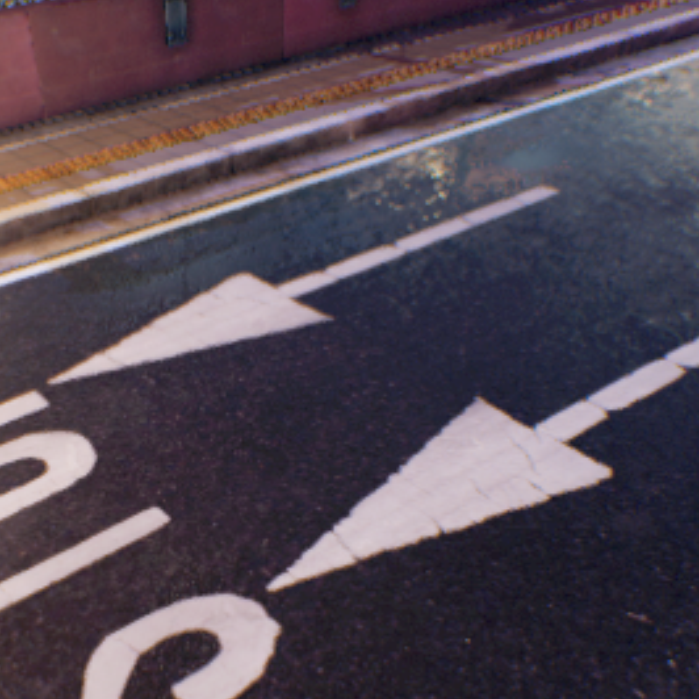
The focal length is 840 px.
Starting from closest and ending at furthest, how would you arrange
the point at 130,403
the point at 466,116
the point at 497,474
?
the point at 497,474 → the point at 130,403 → the point at 466,116

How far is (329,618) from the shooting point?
327cm

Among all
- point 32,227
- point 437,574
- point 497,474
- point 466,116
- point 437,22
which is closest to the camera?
point 437,574

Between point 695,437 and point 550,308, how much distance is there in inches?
55.0

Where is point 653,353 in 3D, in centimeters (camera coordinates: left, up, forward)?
(-162, -7, 515)

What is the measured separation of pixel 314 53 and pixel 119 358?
6.50 meters

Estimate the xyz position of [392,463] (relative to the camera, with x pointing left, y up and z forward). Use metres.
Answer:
(-0.19, -0.57, 4.17)

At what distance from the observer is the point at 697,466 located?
4.26 meters

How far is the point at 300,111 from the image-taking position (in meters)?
8.61

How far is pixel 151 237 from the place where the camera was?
653 cm

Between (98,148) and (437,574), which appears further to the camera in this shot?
(98,148)

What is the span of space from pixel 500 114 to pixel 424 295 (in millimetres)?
4022

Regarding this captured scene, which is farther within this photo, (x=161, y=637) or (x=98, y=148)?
(x=98, y=148)

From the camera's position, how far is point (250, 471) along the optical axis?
13.3ft

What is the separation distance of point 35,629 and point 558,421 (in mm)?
2782

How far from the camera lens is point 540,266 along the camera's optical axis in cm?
612

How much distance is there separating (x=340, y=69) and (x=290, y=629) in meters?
7.91

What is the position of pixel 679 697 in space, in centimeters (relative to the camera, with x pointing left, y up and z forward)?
(-113, -124, 308)

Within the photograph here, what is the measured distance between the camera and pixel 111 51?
8621 mm

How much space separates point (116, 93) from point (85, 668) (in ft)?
23.4

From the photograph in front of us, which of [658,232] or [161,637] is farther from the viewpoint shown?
[658,232]

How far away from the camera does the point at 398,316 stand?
18.0ft

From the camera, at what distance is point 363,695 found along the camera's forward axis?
296 centimetres
